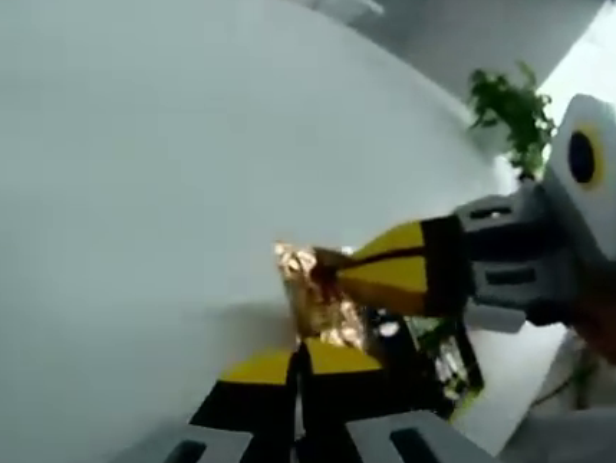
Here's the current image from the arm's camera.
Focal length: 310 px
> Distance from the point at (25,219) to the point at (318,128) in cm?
27.9 centimetres
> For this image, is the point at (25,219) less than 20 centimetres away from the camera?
Yes
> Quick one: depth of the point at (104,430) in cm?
8.5 centimetres
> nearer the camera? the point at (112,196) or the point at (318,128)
The point at (112,196)
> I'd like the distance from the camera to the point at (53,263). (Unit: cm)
10.9 centimetres
